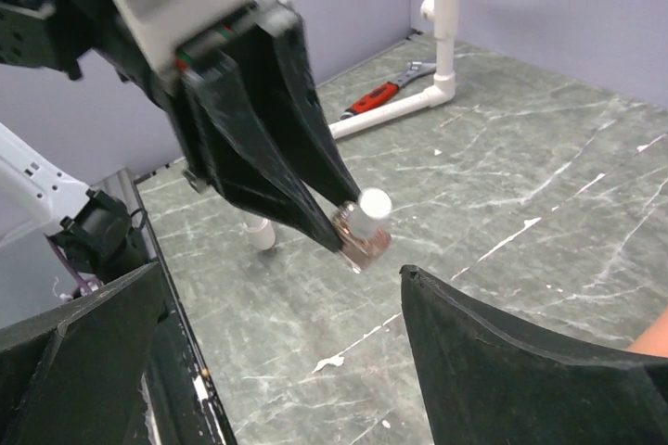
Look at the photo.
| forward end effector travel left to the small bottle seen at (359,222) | 5 cm |
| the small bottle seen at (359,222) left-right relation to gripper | right |
